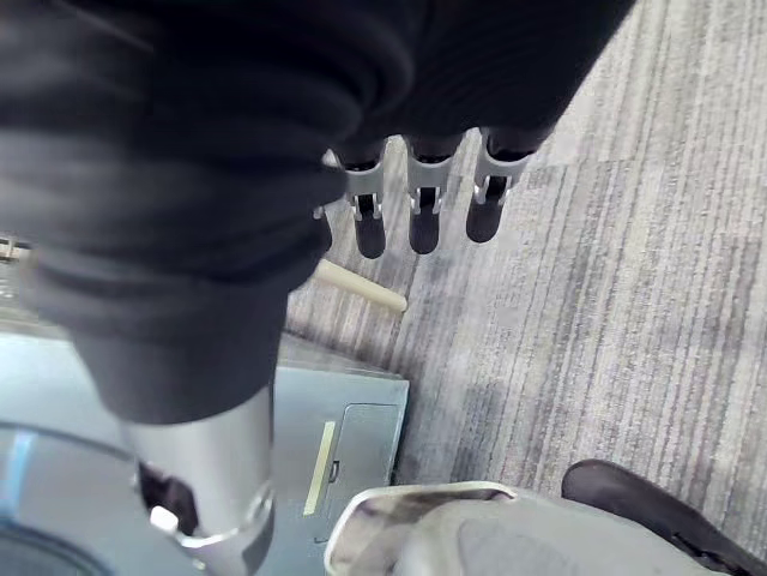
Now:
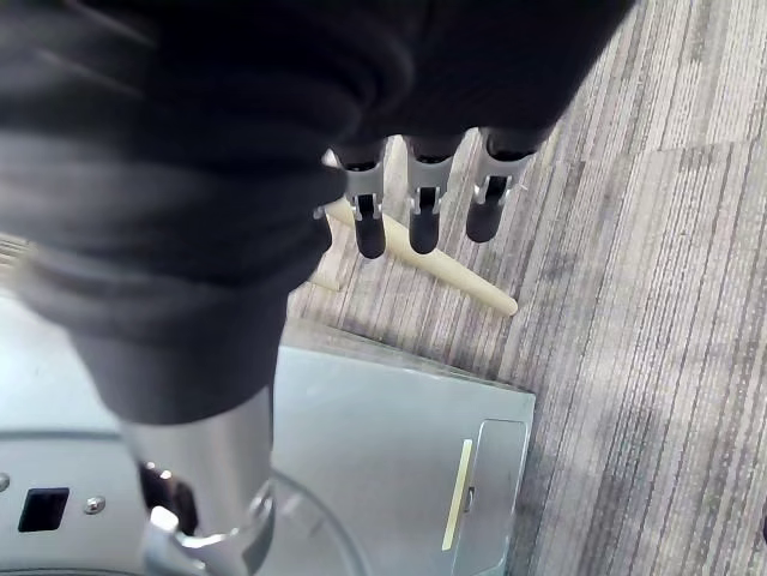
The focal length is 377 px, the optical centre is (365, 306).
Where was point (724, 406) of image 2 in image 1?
[543, 388]
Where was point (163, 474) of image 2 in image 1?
on the gripper
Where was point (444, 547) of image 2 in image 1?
[306, 512]
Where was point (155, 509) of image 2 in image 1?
on the gripper
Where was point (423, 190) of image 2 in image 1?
on the gripper
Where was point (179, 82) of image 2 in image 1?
on the gripper
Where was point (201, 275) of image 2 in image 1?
on the gripper
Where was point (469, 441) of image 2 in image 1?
[331, 422]
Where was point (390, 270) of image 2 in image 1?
hidden
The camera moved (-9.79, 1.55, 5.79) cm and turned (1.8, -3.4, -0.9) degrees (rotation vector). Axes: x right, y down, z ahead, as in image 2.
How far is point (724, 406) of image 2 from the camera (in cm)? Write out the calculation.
Match in image 1: (543, 388)
Lens distortion: small
Corrected for the turn = (543, 388) rotated by (-1.8, 3.4, 0.9) degrees = (571, 406)
Disparity in x = 571 - 724 = -153 px
Pixels from centre = 571 - 365 = 206 px
Depth = (focal length * move right - pixels from centre * move ahead) / disparity = (377 * (-9.79) - 206 * 5.79) / (-153) = (-3690.83 - 1192.74) / (-153) = -4883.57 / (-153) = 31.9 cm
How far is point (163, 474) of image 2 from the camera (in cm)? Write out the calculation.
Match in image 1: it moves with the camera, so can't triangulate
Depth ≈ 6.8 cm
